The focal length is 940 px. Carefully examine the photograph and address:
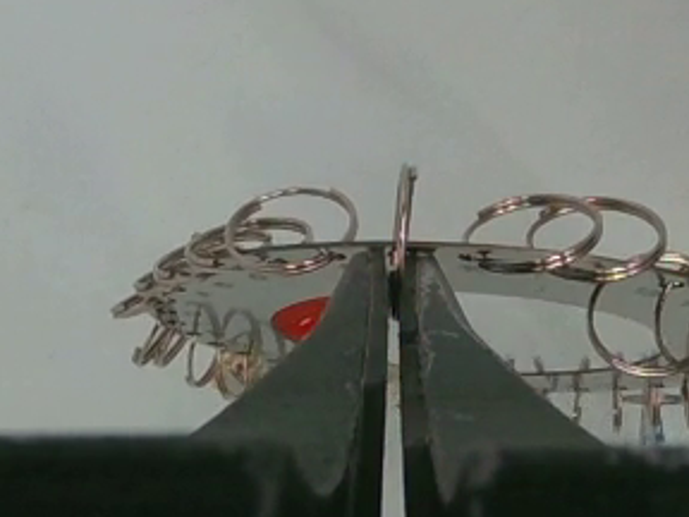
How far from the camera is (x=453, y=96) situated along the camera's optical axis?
429mm

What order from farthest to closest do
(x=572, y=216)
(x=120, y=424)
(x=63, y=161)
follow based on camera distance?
(x=63, y=161), (x=120, y=424), (x=572, y=216)

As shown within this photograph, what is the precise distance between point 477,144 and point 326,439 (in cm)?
35.0

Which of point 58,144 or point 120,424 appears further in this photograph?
point 58,144

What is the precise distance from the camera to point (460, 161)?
1.371 feet

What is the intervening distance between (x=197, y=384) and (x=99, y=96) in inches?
6.72

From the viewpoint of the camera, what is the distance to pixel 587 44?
0.41 metres

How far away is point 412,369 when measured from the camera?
0.324 feet

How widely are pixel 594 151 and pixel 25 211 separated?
0.28m

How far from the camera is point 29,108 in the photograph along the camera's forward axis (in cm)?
50.8

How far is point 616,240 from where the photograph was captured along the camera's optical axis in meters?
0.38

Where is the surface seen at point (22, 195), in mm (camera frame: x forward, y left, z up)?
(490, 165, 33)

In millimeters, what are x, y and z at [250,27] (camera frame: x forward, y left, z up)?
(479, 49, 120)

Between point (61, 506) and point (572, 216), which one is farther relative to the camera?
point (572, 216)

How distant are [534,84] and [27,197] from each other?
0.26 meters

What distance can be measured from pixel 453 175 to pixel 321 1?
0.12 meters

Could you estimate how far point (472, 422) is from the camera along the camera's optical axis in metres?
0.08

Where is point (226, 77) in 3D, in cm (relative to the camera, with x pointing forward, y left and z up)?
(47.4, 6.0, 9.2)

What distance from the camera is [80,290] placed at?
46.0cm

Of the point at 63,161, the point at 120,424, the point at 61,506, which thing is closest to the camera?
the point at 61,506

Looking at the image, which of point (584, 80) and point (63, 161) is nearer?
point (584, 80)

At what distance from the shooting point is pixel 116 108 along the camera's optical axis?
0.49 m

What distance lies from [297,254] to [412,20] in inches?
12.11
